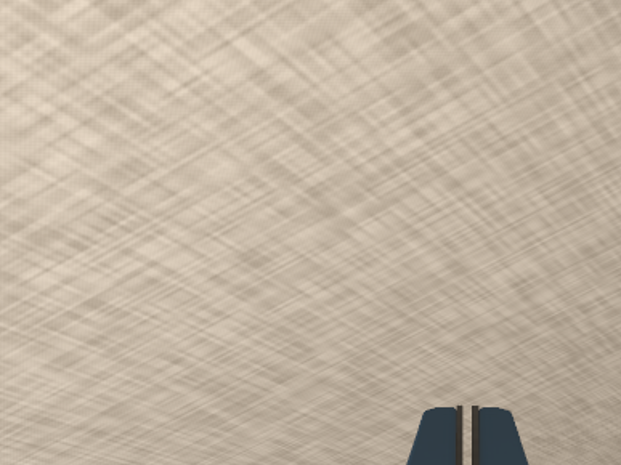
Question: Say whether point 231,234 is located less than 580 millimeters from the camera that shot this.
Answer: yes

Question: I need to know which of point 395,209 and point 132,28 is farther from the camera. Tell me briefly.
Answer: Point 395,209, it's more distant.

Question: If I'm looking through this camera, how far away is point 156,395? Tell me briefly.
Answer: Roughly 354 millimeters.

